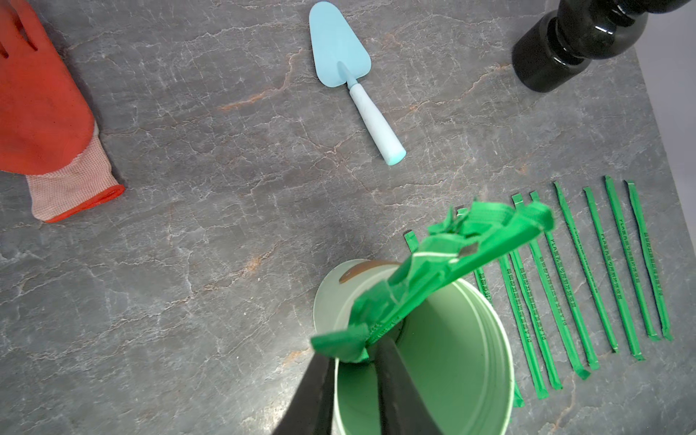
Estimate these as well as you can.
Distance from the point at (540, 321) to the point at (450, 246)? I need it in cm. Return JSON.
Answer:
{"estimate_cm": 36.0}
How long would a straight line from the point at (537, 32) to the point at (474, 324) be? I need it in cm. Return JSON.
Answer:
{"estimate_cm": 39.6}
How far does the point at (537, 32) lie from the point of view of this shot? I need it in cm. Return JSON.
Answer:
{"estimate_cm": 34.0}
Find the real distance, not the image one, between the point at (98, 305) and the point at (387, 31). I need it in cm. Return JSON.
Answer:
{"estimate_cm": 43.9}
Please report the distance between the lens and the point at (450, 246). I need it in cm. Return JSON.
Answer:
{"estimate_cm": 7.3}
